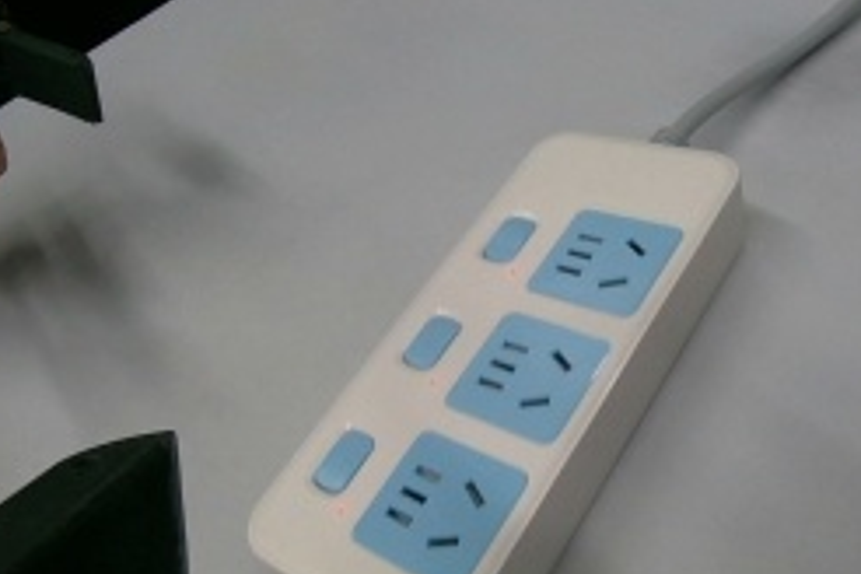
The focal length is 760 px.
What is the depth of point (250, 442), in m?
0.256
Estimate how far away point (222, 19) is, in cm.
47.3
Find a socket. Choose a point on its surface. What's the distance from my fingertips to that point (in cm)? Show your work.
Where the fingertips would meet: pixel (531, 443), depth ~ 11.2 cm
Socket: pixel (495, 397), depth ~ 19.7 cm
Ahead = object depth - fingertip depth = 19.7 - 11.2 = 8.5 cm
Right of the fingertips ~ -0.3 cm
Down from the fingertips ~ -0.7 cm
Total distance = sqrt(ahead**2 + right**2 + down**2) = sqrt(8.5**2 + (-0.3)**2 + (-0.7)**2) = 8.5 cm
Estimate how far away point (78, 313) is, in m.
0.333
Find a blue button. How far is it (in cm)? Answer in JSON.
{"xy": [351, 449], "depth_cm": 20.2}
